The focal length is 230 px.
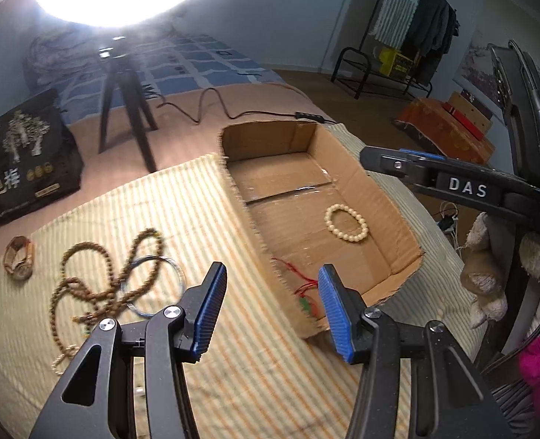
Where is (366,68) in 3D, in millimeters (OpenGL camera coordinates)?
(718, 1112, -1307)

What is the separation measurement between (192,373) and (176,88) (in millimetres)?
589

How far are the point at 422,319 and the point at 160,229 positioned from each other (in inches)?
13.72

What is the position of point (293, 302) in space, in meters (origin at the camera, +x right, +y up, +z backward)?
(0.018, -0.065, -0.169)

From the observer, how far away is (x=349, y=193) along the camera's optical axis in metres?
0.309

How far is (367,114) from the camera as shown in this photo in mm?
1369

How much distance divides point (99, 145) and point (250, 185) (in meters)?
0.273

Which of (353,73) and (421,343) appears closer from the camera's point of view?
(421,343)

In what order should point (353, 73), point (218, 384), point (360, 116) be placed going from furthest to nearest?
point (353, 73) → point (360, 116) → point (218, 384)

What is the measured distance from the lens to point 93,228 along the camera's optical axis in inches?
8.50

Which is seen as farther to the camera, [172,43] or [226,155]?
[172,43]

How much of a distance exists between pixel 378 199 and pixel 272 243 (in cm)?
14.8

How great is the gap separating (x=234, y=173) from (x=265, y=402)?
0.274 m

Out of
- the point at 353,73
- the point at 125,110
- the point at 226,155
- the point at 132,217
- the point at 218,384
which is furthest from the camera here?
the point at 353,73

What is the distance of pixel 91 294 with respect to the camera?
17.3cm

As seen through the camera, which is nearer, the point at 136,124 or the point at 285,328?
the point at 285,328

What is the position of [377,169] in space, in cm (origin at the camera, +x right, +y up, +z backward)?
(7.8, 3.5, -14.9)

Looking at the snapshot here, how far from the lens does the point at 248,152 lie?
31.6 centimetres

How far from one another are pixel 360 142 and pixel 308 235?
289 millimetres

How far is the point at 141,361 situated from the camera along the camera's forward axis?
0.507 feet

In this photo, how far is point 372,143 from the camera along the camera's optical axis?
1.120 meters

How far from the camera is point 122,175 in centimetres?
27.5

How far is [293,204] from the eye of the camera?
292mm
